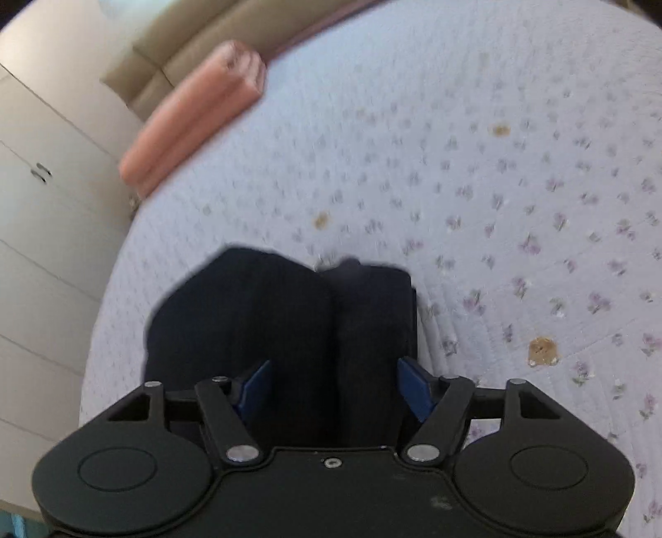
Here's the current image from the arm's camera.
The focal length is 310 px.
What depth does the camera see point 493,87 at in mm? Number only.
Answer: 298
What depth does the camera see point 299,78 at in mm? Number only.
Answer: 666
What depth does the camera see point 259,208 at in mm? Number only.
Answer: 431
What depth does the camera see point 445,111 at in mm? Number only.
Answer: 322
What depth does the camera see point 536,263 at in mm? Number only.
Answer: 197
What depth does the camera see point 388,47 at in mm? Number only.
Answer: 508
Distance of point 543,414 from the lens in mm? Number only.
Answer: 71
